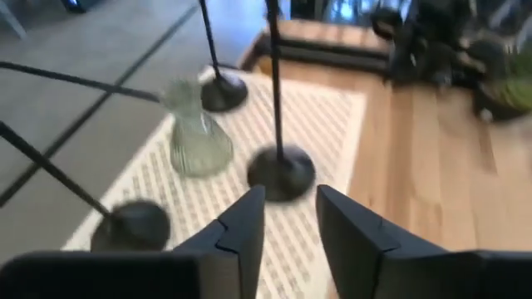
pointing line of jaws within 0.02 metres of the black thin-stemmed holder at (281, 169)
No.

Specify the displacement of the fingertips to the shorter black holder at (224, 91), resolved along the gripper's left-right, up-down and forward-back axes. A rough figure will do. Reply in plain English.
Looks like 0.06 metres left, 0.01 metres up and 0.24 metres forward.

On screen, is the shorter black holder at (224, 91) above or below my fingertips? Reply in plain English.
The shorter black holder at (224, 91) appears above the fingertips in the frame.

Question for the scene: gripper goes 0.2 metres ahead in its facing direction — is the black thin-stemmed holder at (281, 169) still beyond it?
No.

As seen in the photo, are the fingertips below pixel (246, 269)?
No.

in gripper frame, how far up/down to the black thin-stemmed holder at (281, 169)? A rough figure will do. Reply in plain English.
The gripper's vertical error to the black thin-stemmed holder at (281, 169), expressed in its own frame, is 0.05 metres down.

